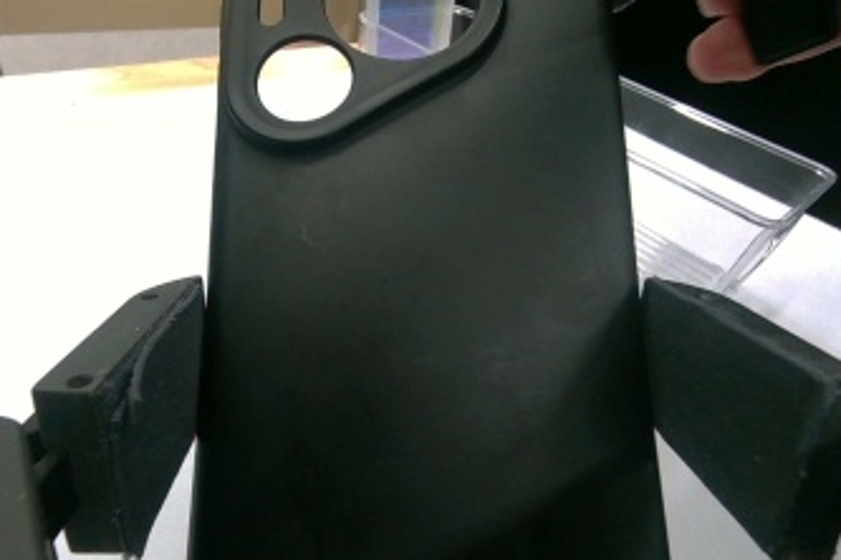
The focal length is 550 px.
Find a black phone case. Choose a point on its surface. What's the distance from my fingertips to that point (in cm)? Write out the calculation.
Where the fingertips would meet: at (412, 312), depth ≈ 11.2 cm
Black phone case: at (428, 467), depth ≈ 8.0 cm
Ahead = object depth − fingertip depth = 8.0 − 11.2 = -3.2 cm
Right of the fingertips ≈ 0.0 cm
Down from the fingertips ≈ 2.2 cm
Straight-line distance = √(ahead² + right² + down²) = √((-3.2)² + 0.0² + 2.2²) = 3.9 cm
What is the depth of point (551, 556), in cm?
7.7
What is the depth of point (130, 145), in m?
0.318
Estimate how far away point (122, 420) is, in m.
0.064
